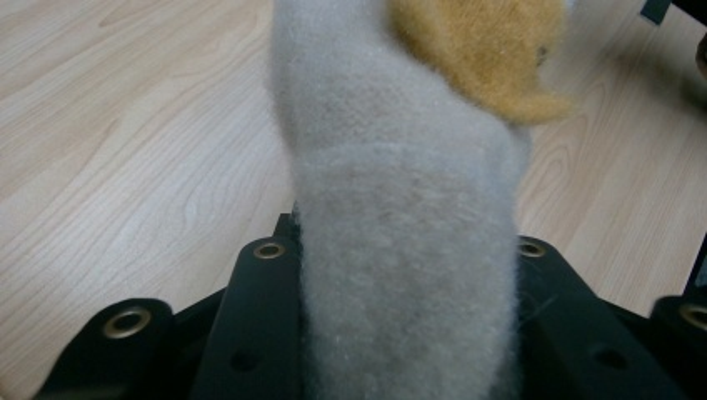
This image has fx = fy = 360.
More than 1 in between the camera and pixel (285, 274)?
Yes
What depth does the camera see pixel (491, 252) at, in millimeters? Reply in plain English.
Pixel (491, 252) has a depth from the camera of 68 mm.
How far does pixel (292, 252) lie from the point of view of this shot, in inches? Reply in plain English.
From the viewpoint of this photo, pixel (292, 252) is 3.3 in away.
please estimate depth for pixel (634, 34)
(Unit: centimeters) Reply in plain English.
From where the picture was taken, pixel (634, 34) is about 32.2 cm away.
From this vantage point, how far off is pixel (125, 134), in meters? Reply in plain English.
Looking through the camera, pixel (125, 134) is about 0.220 m away.
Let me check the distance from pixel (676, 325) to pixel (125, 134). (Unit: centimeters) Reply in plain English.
The estimated distance from pixel (125, 134) to pixel (676, 325) is 25.8 cm.
